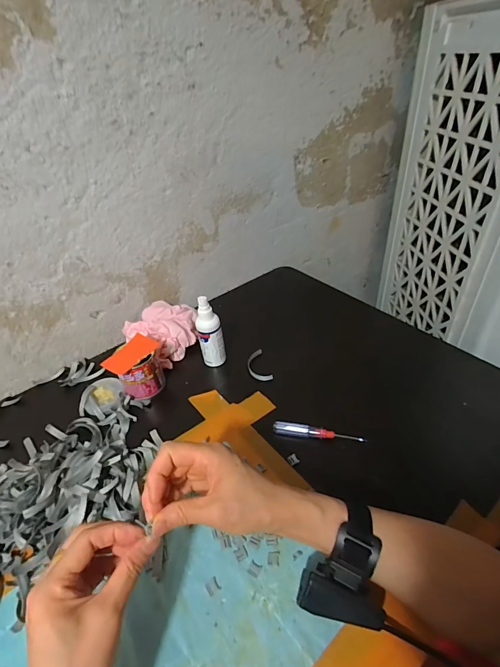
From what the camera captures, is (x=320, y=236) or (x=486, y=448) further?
(x=320, y=236)

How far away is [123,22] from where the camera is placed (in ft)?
1.478

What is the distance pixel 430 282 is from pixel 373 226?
32.2 centimetres

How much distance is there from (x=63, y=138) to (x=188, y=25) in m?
0.246

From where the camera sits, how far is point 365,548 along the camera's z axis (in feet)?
0.954

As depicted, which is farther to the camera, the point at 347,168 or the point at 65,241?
the point at 347,168

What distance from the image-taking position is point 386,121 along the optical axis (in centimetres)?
82.2

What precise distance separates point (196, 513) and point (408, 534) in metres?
0.184

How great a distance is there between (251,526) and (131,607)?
0.164 metres

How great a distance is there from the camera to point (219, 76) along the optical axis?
560 mm

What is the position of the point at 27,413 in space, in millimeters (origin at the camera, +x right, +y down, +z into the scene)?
(-350, 126, 542)

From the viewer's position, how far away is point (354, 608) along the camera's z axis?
297mm

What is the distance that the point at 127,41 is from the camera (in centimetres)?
46.2

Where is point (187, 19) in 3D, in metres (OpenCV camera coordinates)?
(-0.090, -0.450, 0.495)

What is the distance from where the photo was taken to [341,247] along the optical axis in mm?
974

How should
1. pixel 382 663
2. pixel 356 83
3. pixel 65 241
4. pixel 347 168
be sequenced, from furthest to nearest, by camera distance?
pixel 347 168 → pixel 356 83 → pixel 65 241 → pixel 382 663

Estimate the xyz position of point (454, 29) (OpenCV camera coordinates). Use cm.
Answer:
(35.3, -52.6, 59.7)

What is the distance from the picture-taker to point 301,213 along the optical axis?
0.825 metres

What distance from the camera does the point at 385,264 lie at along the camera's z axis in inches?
38.89

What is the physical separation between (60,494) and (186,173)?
20.15 inches

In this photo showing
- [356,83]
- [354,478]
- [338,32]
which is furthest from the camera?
[356,83]

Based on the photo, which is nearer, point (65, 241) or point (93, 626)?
point (93, 626)

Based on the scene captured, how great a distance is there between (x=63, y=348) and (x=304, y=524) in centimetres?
50.1
